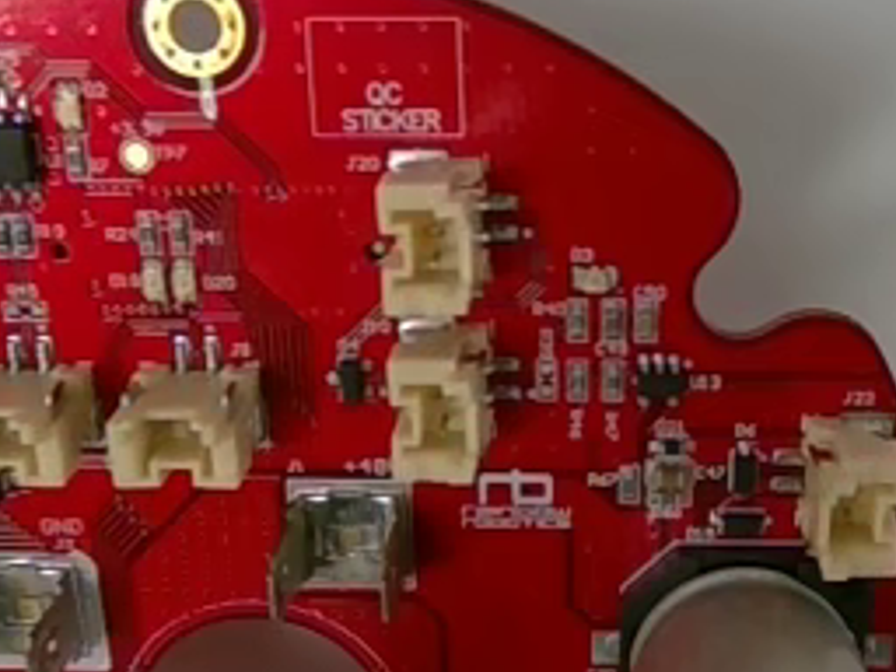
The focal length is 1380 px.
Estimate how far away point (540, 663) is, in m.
0.100
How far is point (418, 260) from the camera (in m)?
0.086
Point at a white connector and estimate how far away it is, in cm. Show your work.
Position in the image: (855, 488)
Opposite edges: (855, 418), (855, 575)
Size in the image = 575 − 418 = 157 px
Actual size ≈ 1.1 cm
Depth = focal length × actual size ÷ size in the image = 1380 × 1.1 ÷ 157 = 9.7 cm
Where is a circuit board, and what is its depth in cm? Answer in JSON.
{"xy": [54, 337], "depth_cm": 9.2}
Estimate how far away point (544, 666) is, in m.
0.100
